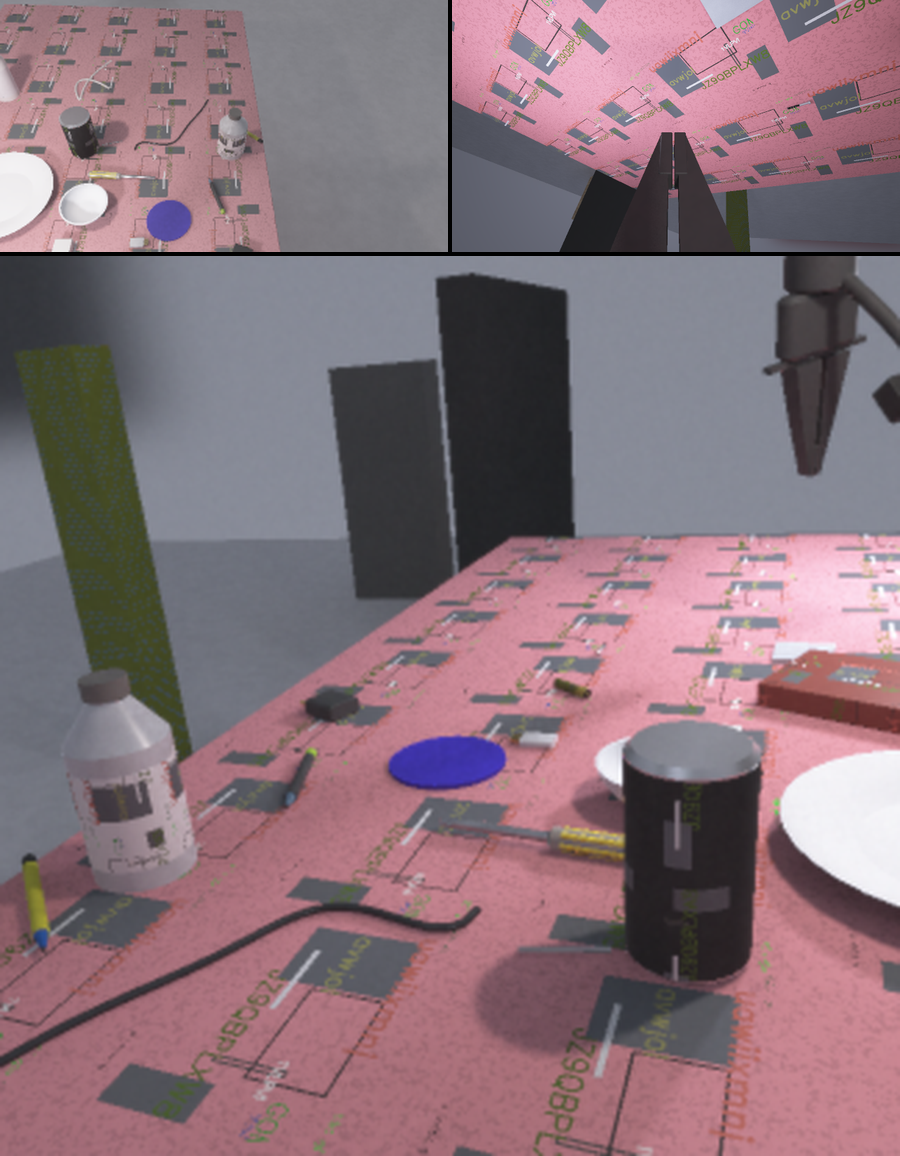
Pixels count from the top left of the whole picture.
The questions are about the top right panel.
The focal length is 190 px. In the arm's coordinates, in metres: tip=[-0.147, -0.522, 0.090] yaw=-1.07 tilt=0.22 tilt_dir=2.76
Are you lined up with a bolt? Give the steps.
Bolt: at (800, 105)
Where the gripper would land: (698, 18)
Gap right in the image ≈ 0.172 m
Gap up in the image ≈ -0.112 m
Image right, in the arm's axes = (cos(yaw), sin(yaw)) = (cos(-1.07), sin(-1.07)) = (0.480, -0.877)
Image up, in the arm's axes = (-sin(yaw), cos(yaw)) = (0.877, 0.480)
Move = gap right × image right + gap up × image up = 0.172 × (0.480, -0.877) + (-0.112) × (0.877, 0.480) = (-0.016, -0.205) m
New position = tip + move = (-0.147, -0.522) + (-0.016, -0.205) = (-0.163, -0.727) m
Length of the move = √((-0.016)² + (-0.205)²) = 0.206 m
Lined up (within 0.02 m)? 0.206 ≥ 0.02, so no
